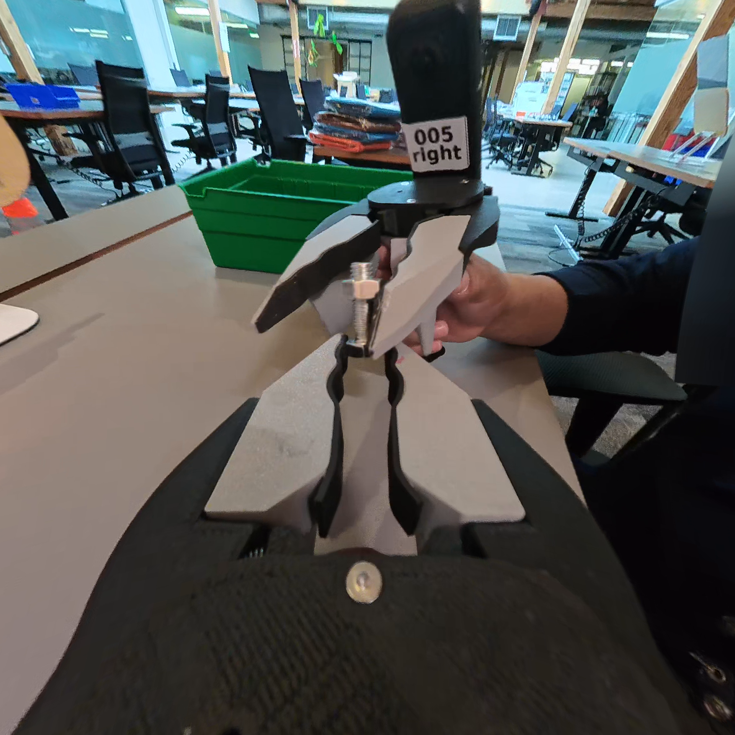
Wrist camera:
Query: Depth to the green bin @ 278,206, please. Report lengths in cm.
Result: approximately 35.8 centimeters
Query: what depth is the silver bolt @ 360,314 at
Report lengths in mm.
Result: approximately 121 millimeters
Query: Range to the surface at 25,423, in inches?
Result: approximately 8.9 inches
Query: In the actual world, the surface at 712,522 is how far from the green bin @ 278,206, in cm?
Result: approximately 47.4 centimeters
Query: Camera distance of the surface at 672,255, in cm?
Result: approximately 30.1 centimeters
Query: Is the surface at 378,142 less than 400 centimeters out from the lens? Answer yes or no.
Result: yes
